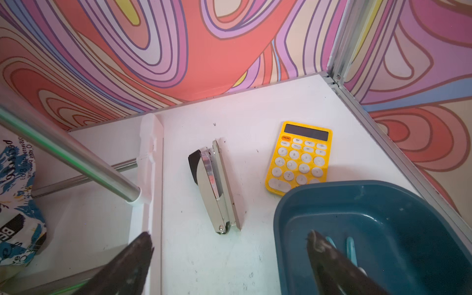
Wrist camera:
To get to the stapler, does the blue bin seen at (413, 255) need to travel up or down in the frame?
Answer: up
Seen from the camera, does the blue bin seen at (413, 255) have to move closer or farther to get over to the yellow calculator?
Answer: farther
in this photo, which way does the yellow calculator have to slide to end up at the stapler: right or left?
Answer: left
Is the blue bin seen at (413, 255) to the right of the yellow calculator or to the left of it, in the image?
Answer: right
